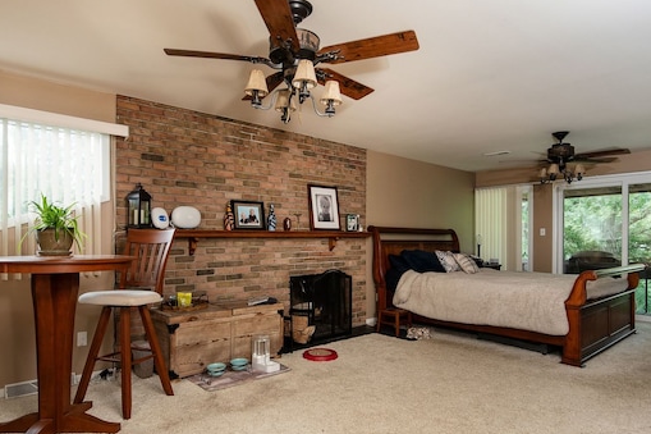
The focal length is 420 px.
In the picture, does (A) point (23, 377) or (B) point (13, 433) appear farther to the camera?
(A) point (23, 377)

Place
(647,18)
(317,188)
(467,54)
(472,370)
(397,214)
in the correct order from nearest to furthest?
(647,18)
(467,54)
(472,370)
(317,188)
(397,214)

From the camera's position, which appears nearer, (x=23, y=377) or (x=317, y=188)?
(x=23, y=377)

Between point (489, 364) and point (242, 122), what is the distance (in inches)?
130

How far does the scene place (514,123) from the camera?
440cm

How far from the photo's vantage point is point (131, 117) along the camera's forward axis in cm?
363

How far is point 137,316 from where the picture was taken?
3550 millimetres

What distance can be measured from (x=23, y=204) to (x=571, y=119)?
4.87 meters

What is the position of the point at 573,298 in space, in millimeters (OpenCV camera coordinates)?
(2206, 732, 3711)

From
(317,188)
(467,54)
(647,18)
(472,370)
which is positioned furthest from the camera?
(317,188)

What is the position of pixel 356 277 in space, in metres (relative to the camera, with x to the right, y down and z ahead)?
(0.40, 0.78, 5.39)

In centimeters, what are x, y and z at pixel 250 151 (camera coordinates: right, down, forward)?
(-79, -67, 442)

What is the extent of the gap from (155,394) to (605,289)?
4.25 metres

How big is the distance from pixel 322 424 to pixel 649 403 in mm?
2222

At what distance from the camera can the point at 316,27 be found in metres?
2.46

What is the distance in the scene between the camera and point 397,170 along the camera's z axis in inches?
239

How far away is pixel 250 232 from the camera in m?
4.11

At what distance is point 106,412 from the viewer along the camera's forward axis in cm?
259

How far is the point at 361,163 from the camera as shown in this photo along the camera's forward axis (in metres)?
5.56

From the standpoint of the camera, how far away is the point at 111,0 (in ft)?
7.19

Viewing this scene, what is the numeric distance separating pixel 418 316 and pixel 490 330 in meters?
0.90

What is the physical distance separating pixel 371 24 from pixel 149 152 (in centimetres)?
227

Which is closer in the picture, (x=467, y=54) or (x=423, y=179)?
(x=467, y=54)
